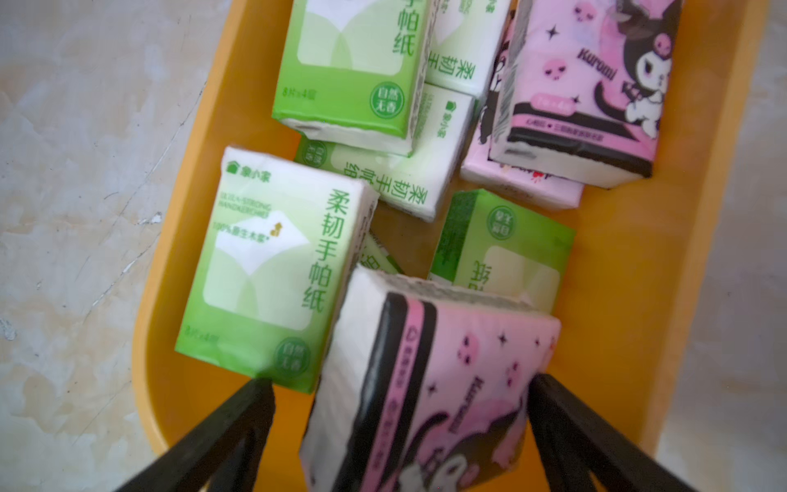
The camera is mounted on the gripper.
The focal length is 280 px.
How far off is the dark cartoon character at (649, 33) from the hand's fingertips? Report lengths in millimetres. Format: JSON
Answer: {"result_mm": 148}
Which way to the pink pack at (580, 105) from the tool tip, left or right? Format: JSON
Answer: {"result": "right"}
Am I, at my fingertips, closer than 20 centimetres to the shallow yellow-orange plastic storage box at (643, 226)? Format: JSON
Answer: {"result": true}
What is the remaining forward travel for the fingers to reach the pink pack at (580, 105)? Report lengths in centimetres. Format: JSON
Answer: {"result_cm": 4.3}
